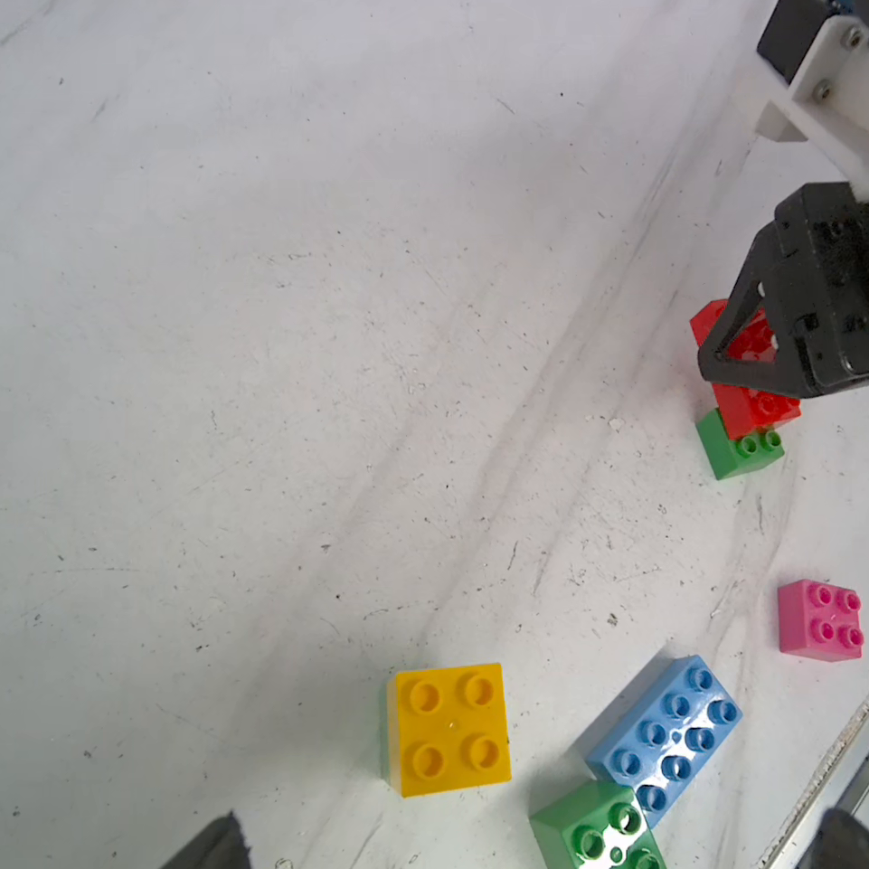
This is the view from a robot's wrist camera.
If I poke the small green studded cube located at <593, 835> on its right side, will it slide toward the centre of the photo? yes
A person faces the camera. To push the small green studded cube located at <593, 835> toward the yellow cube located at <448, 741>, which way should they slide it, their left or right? right
